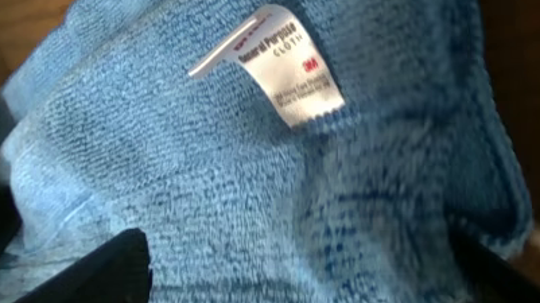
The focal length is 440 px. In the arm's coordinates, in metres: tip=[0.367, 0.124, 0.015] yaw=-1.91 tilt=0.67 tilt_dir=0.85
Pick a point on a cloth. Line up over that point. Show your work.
Cloth: pixel (296, 218)
Going straight down, the gripper lands at: (307, 252)
Error right in the image: about -0.008 m
Error up in the image: about 0.004 m
Image right, in the arm's axes = (cos(yaw), sin(yaw)) = (cos(-1.91), sin(-1.91)) = (-0.333, -0.943)
Image up, in the arm's axes = (-sin(yaw), cos(yaw)) = (0.943, -0.333)
Move = error right * image right + error up * image up = -0.008 * (-0.333, -0.943) + 0.004 * (0.943, -0.333) = (0.006, 0.006) m
Target = tip + move = (0.367, 0.124) + (0.006, 0.006) = (0.373, 0.130) m
Distance to move = sqrt(0.006^2 + 0.006^2) = 0.008 m
Lined up to begin with (within 0.02 m)? 0.008 < 0.02, so yes
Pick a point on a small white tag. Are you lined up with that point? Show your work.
Small white tag: pixel (270, 45)
Going straight down, the gripper lands at: (307, 252)
Error right in the image: about -0.017 m
Error up in the image: about 0.046 m
Image right, in the arm's axes = (cos(yaw), sin(yaw)) = (cos(-1.91), sin(-1.91)) = (-0.333, -0.943)
Image up, in the arm's axes = (-sin(yaw), cos(yaw)) = (0.943, -0.333)
Move = error right * image right + error up * image up = -0.017 * (-0.333, -0.943) + 0.046 * (0.943, -0.333) = (0.049, 0.001) m
Target = tip + move = (0.367, 0.124) + (0.049, 0.001) = (0.416, 0.125) m
Distance to move = sqrt(0.049^2 + 0.001^2) = 0.049 m
Lined up (within 0.02 m)? 0.049 >= 0.02, so no
